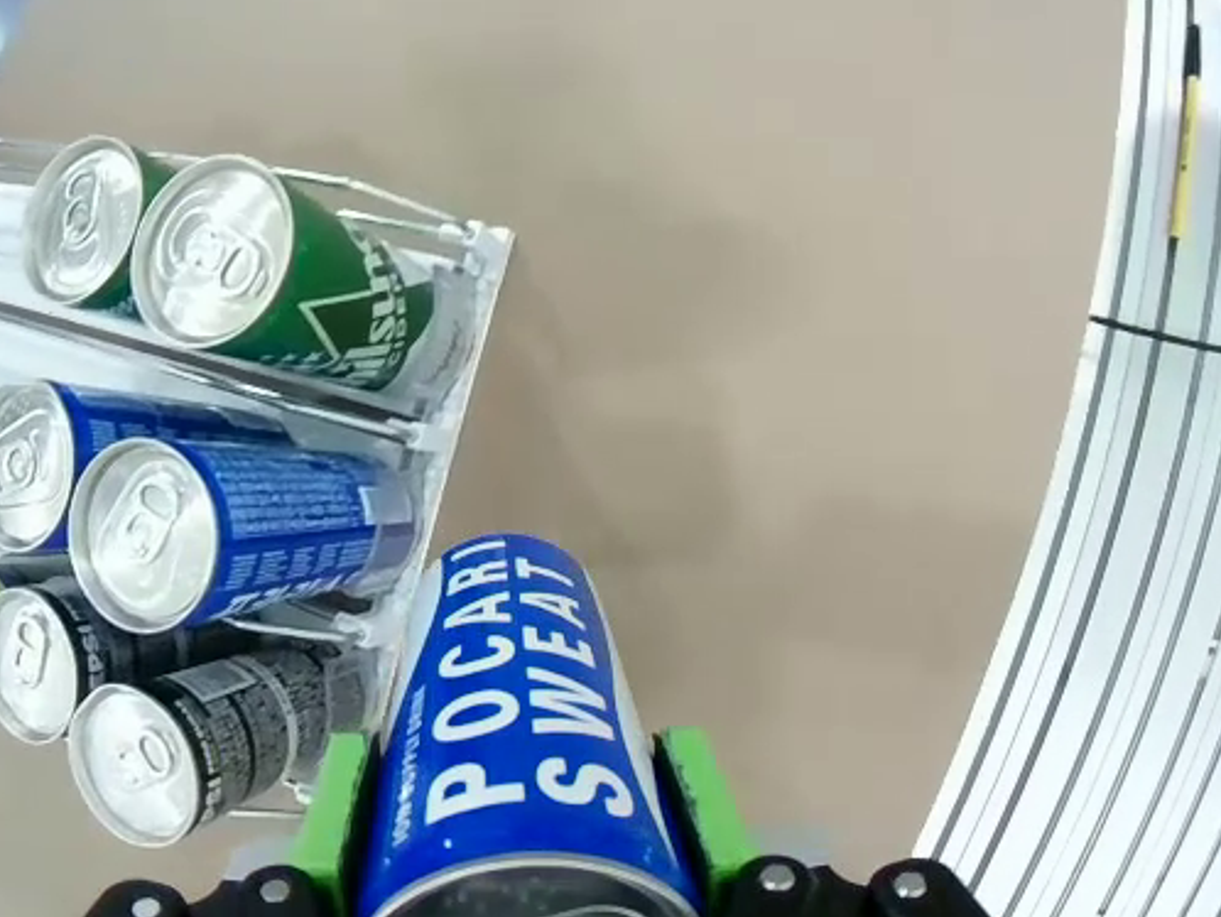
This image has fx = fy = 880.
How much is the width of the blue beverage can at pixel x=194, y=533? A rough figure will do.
around 5cm

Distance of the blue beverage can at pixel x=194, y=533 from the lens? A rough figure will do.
around 21cm

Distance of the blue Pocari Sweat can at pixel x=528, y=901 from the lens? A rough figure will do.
around 10cm

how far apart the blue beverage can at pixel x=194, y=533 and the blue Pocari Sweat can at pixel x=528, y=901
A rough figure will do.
around 15cm

